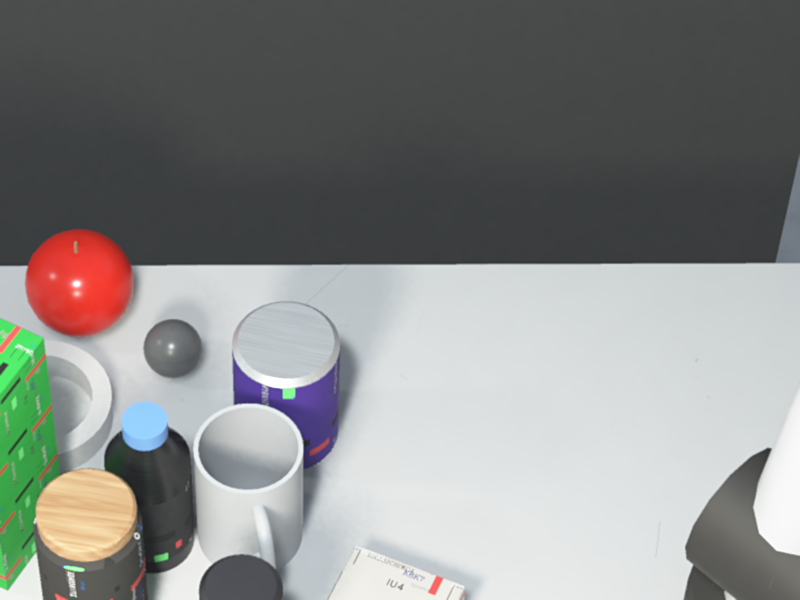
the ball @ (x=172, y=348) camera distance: 1.94 m
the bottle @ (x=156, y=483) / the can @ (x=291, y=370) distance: 0.12 m
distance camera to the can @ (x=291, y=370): 1.84 m
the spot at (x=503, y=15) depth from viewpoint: 2.20 m
